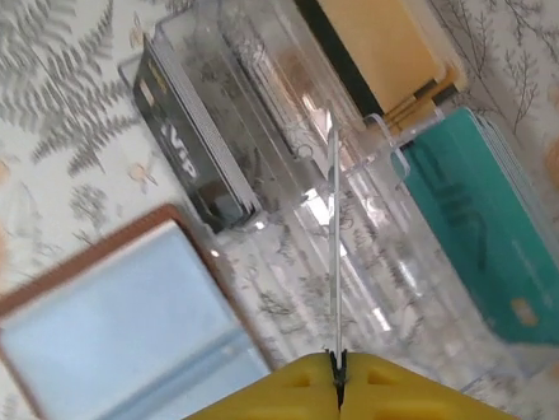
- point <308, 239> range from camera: 26.8 cm
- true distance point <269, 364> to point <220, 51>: 16.9 cm
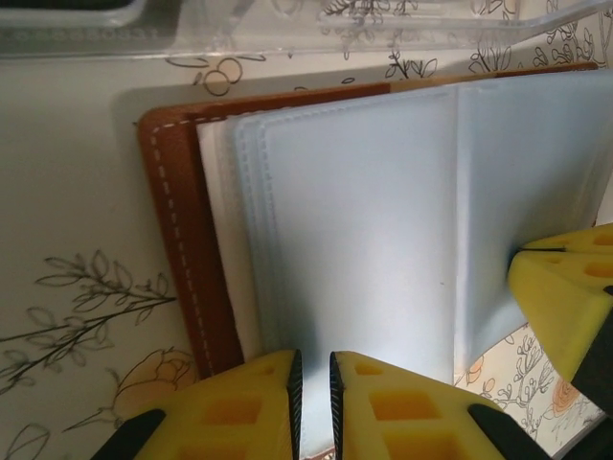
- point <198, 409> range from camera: 6.5 cm
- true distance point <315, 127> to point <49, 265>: 5.7 cm
